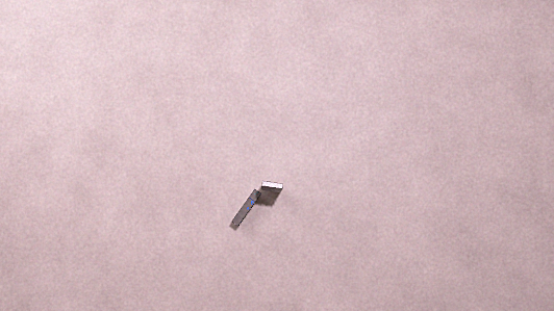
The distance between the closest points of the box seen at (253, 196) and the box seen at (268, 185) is 0.5 cm.
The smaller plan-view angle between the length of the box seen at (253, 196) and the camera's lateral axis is 55 deg.
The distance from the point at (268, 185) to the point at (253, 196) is 4.5 cm.
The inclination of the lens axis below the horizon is 81 deg.
